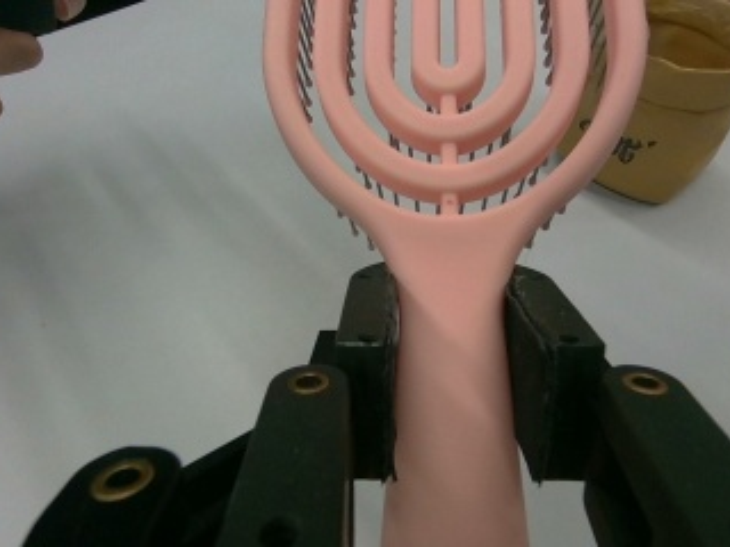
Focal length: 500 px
camera distance: the spot at (211, 333) less than the spot at (138, 156)? (Y/N) -> Y
Estimate the true distance between the spot at (724, 409) and the spot at (78, 121). (in millimetres) No need to be exact. -> ~414 millimeters
how far away is the spot at (571, 429) from the camera in this shot
(in millimetres) No need to be exact. -> 72 millimeters.
Has the spot at (724, 409) got more than 300 millimeters of space between it and the camera? (Y/N) -> N
Find the distance between the spot at (395, 413) and the camera. (in millimetres) No need to be exact. -> I'd estimate 87 millimeters.
